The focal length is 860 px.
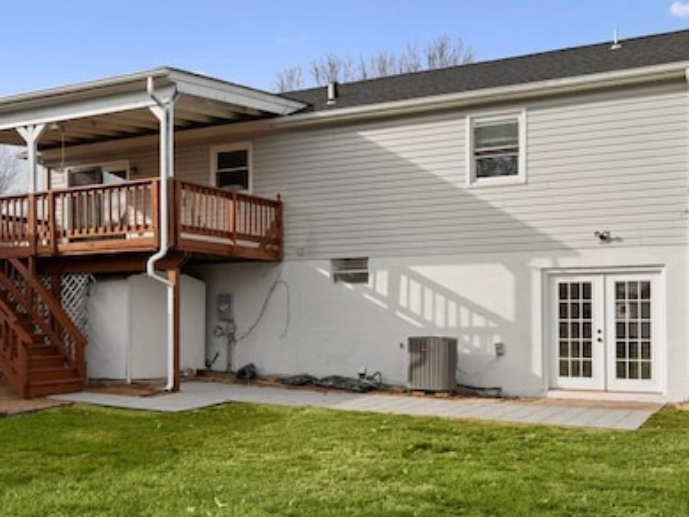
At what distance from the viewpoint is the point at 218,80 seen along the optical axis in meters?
12.8

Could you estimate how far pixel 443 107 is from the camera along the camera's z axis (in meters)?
13.1

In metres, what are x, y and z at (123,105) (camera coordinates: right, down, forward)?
(-3.30, -2.28, 12.50)

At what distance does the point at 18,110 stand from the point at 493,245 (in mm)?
7823

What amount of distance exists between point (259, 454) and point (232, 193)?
621 cm

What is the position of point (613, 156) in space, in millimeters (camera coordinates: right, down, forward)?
(3706, -1417, 12173)

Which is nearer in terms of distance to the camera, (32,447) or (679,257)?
(32,447)

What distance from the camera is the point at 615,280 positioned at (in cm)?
1221

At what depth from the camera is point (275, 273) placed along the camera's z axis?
14.6 metres

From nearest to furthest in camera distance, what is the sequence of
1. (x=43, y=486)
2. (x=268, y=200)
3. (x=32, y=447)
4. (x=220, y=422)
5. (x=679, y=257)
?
1. (x=43, y=486)
2. (x=32, y=447)
3. (x=220, y=422)
4. (x=679, y=257)
5. (x=268, y=200)

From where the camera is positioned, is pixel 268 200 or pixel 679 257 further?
pixel 268 200

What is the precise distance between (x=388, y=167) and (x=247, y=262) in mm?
2981

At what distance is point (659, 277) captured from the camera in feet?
39.0

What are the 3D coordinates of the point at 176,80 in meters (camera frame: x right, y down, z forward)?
(-2.40, -2.54, 12.01)

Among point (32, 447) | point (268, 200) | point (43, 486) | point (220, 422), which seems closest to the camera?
point (43, 486)

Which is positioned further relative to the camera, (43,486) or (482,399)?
(482,399)

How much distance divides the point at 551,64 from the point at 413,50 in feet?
79.9

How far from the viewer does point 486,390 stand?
12772mm

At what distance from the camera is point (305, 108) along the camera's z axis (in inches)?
565

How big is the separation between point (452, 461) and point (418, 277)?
592 cm

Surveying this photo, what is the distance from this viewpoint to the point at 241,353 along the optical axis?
1476cm

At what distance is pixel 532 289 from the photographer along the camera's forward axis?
1259cm

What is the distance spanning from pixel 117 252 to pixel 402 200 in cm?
449
